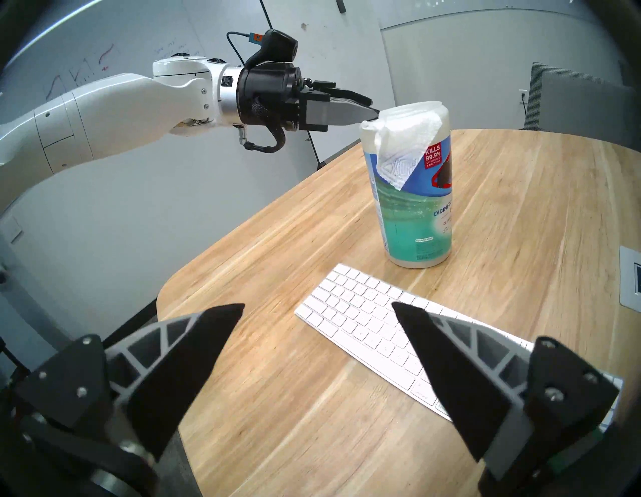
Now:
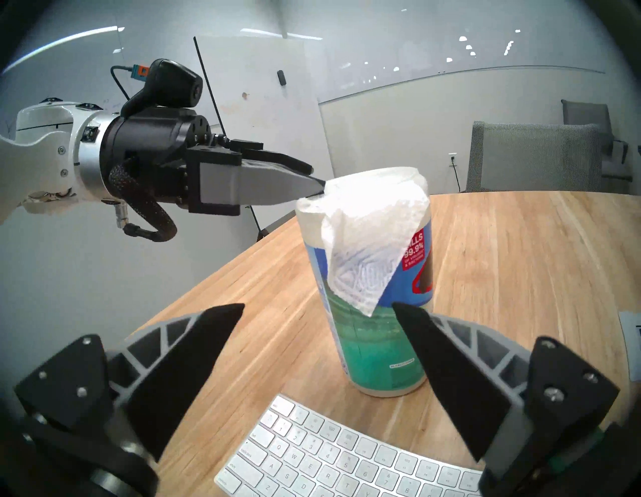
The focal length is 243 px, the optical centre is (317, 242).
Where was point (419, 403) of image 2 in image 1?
[435, 274]
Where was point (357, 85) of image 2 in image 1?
[422, 12]
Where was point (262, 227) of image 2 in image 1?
[321, 159]
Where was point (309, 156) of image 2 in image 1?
[370, 85]
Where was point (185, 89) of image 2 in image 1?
[288, 50]
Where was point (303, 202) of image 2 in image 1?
[365, 123]
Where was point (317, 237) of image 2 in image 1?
[371, 145]
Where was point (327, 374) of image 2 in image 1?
[373, 255]
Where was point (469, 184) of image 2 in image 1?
[528, 122]
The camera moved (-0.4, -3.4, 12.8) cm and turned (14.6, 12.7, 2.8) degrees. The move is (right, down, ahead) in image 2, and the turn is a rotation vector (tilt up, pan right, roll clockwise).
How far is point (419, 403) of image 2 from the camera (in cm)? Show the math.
Match in image 1: (435, 274)
Lens distortion: too large to triangulate
Estimated depth ≈ 22.5 cm
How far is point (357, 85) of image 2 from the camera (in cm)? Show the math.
Match in image 1: (422, 12)
Lens distortion: too large to triangulate
Estimated depth ≈ 224.1 cm
